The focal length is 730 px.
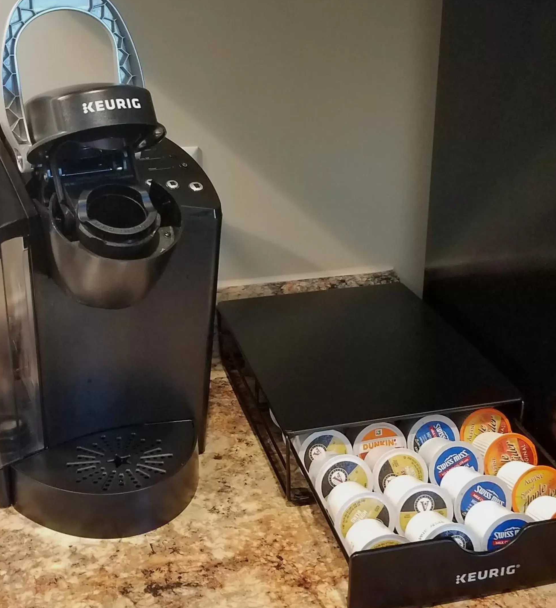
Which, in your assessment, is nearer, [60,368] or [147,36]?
[60,368]

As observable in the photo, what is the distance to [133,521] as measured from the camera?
0.66m

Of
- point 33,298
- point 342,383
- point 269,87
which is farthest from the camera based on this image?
point 269,87

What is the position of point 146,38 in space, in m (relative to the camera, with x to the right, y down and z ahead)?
(-0.16, -0.31, 0.86)

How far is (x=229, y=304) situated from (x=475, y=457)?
0.39 m

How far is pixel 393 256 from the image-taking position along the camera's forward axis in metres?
1.05

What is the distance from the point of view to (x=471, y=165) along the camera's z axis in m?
0.85

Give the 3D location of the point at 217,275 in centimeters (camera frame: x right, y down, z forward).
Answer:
(-7, -3, 81)

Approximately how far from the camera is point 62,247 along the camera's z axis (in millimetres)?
561

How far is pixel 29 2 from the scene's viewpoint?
2.04 feet

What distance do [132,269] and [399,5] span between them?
571 millimetres

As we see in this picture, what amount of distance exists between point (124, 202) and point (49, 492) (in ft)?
0.90

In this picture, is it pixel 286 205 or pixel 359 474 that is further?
pixel 286 205

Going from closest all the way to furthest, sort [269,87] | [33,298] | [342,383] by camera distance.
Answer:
[33,298], [342,383], [269,87]

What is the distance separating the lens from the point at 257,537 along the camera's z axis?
67cm

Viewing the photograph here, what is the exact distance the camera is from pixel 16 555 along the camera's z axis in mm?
642

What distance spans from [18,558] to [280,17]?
67cm

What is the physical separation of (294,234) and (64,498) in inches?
19.4

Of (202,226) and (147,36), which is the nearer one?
(202,226)

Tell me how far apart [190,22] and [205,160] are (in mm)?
166

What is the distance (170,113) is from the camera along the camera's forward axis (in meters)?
0.89

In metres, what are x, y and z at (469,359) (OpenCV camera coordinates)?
(0.22, 0.06, 0.82)

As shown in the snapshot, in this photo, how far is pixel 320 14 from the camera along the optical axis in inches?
35.3
